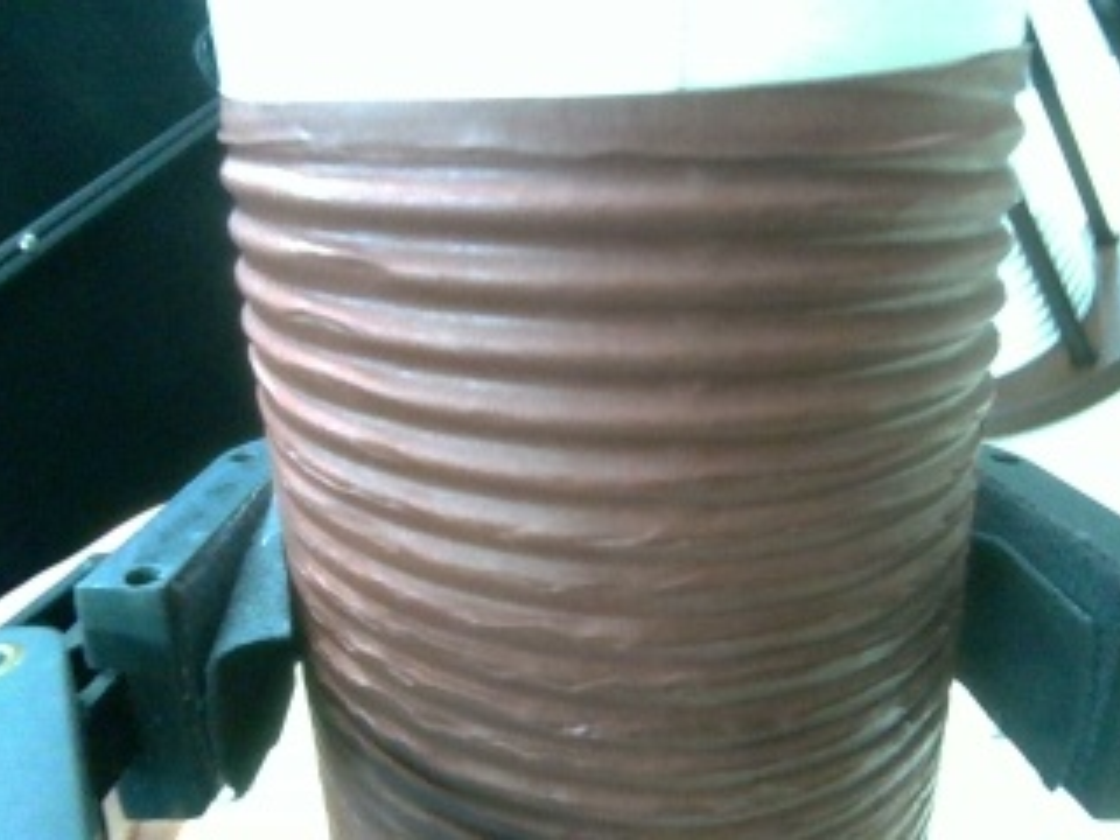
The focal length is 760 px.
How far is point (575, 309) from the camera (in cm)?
5.0
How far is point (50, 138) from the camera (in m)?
1.25
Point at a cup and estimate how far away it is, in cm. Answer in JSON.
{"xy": [624, 474], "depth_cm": 5.3}
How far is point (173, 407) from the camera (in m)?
1.40
